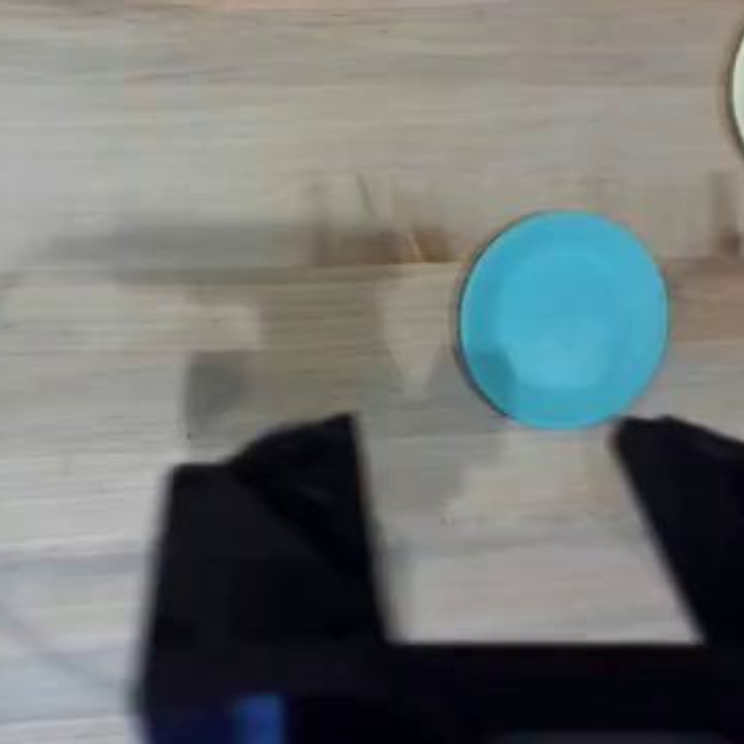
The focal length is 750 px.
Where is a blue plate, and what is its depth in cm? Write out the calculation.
Pixel: (563, 300)
Opposite edges: (563, 213), (563, 426)
Span in pixels = 426 - 213 = 213 px
Physical span ≈ 11.3 cm
Depth = focal length · physical span / span in pixels = 750 · 11.3 / 213 = 39.8 cm
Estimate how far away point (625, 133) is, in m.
0.403
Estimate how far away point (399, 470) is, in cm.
40.3
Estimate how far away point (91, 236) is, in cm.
37.1
